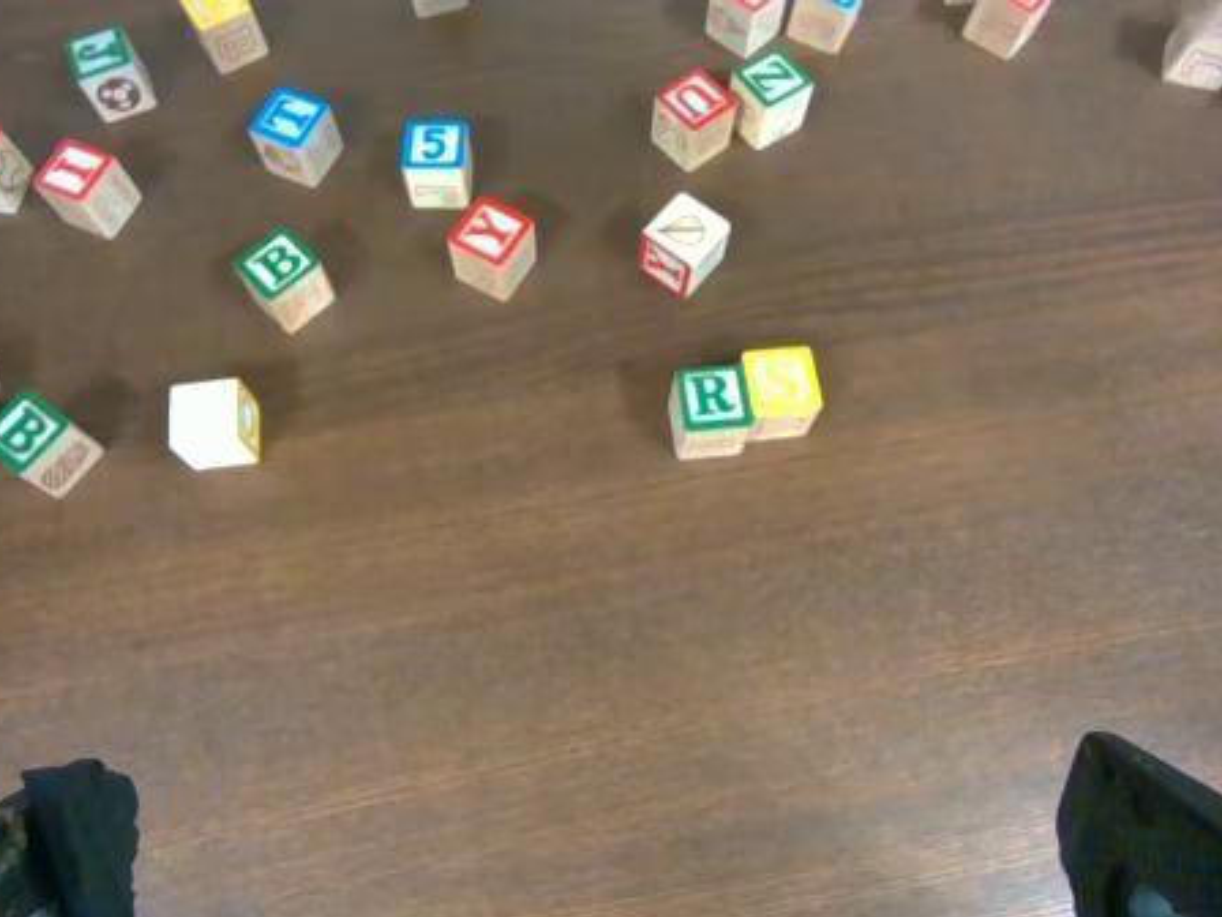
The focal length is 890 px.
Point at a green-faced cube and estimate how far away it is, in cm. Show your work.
Position in the image: (282, 274)
Edges: (258, 243), (316, 315)
Size in the image = √((316 - 258)² + (315 - 243)²) = 92 px
Physical size ≈ 4.1 cm
Depth = focal length · physical size / size in the image = 890 · 4.1 / 92 = 39.7 cm
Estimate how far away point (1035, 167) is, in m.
0.456
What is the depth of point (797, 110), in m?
0.449
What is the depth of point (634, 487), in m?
0.398
